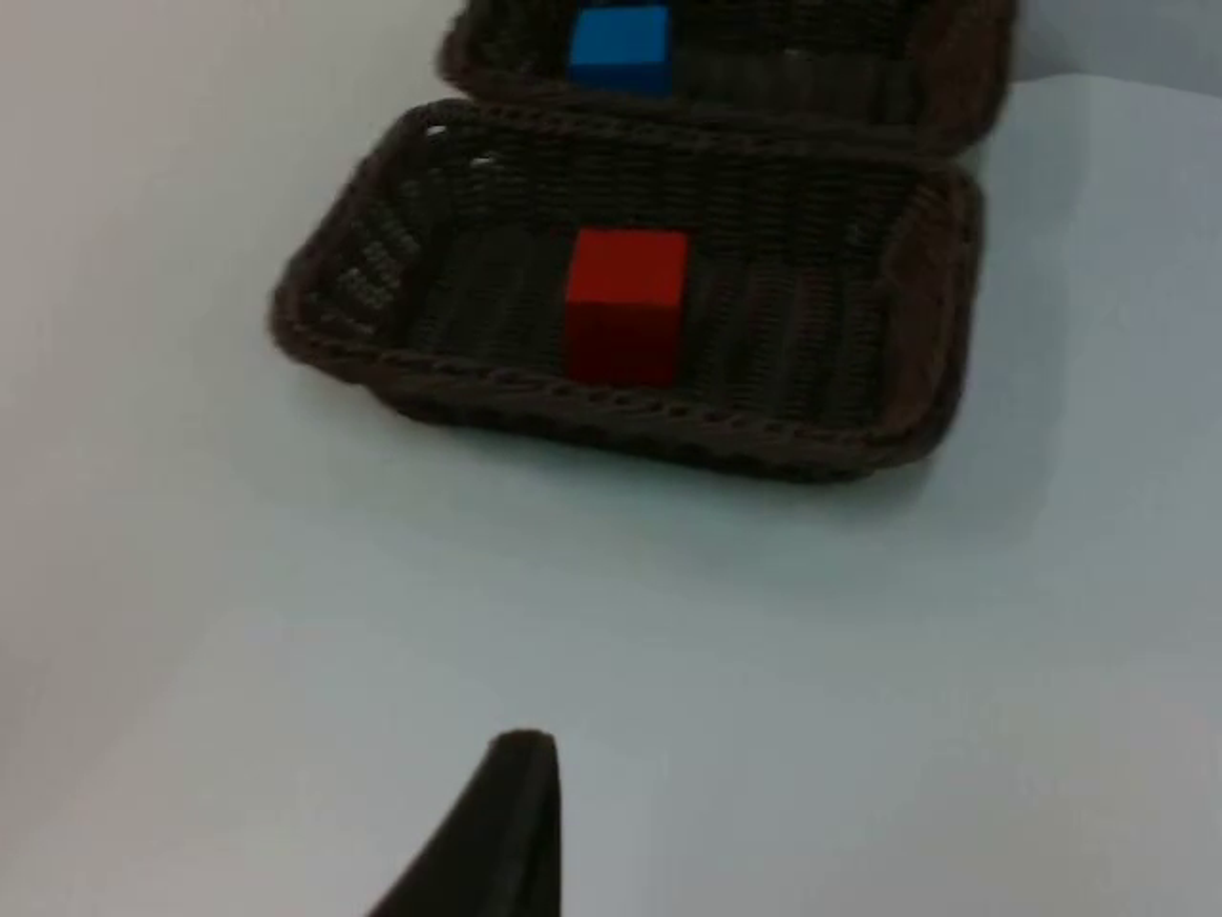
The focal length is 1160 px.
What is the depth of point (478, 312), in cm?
56.8
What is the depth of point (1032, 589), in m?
0.47
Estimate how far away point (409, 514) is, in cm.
50.8
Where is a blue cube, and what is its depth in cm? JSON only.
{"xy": [621, 42], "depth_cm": 62.3}
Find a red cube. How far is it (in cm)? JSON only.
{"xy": [631, 272], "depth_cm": 50.7}
